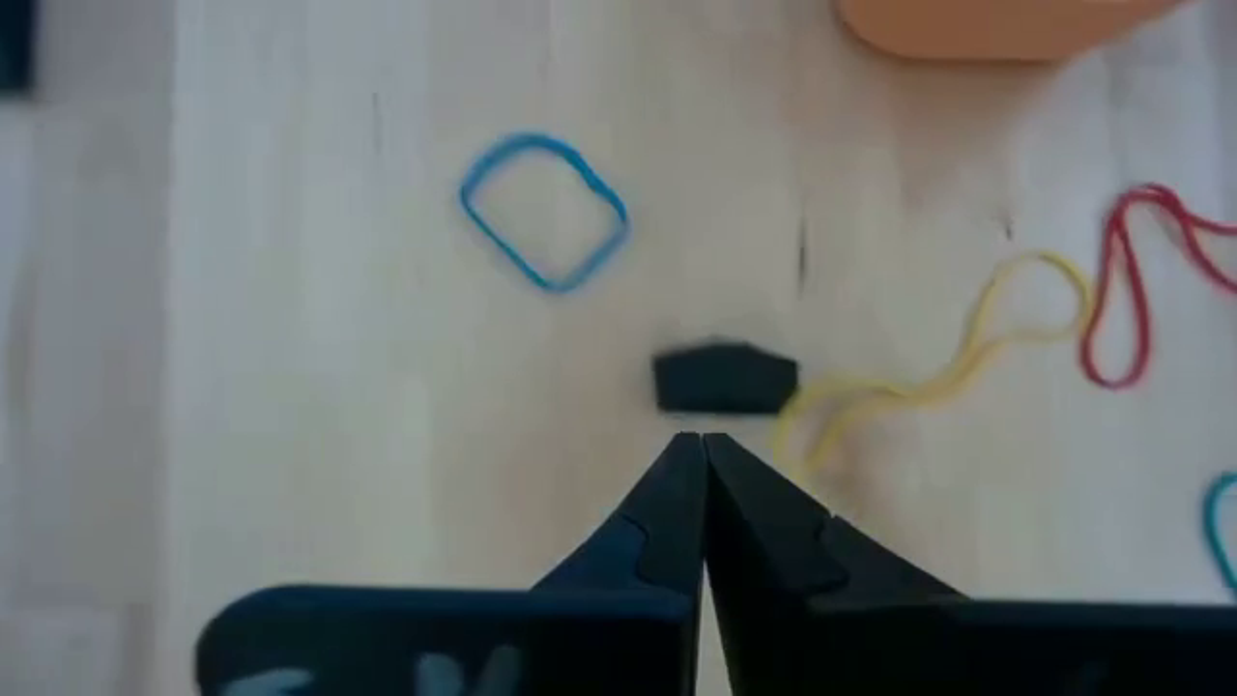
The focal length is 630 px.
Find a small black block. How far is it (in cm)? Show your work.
Pixel: (716, 377)
Endpoints: (656, 378), (797, 378)
Size in pixels = 797 - 656 = 141 px
Physical size ~ 5.3 cm
Distance = focal length * physical size / size in pixels = 630 * 5.3 / 141 = 23.7 cm
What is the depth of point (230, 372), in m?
0.22
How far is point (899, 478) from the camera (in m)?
0.24
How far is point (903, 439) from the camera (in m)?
0.24
